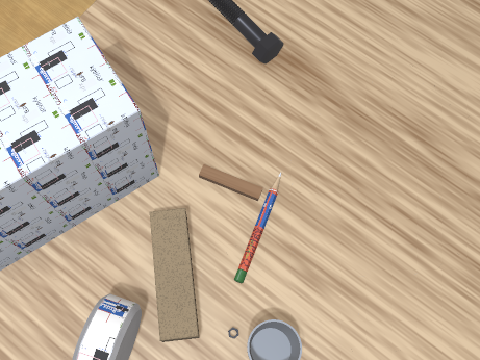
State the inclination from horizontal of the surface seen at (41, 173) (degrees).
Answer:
89 degrees
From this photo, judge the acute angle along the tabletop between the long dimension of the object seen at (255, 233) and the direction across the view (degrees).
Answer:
69 degrees
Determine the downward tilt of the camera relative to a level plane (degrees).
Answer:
72 degrees
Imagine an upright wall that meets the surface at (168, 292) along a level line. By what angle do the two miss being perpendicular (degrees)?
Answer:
0 degrees
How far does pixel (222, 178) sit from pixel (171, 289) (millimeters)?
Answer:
131 millimeters
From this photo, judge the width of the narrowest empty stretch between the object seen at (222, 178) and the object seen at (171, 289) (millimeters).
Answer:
44 millimeters
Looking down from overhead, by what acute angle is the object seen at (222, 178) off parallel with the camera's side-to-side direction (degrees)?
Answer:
22 degrees
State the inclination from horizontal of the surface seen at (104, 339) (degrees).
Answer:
5 degrees
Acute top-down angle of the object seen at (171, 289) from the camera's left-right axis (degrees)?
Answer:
83 degrees
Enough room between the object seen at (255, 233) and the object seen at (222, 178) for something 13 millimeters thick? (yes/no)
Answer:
No
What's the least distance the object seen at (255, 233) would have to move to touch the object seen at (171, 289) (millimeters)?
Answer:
40 millimeters
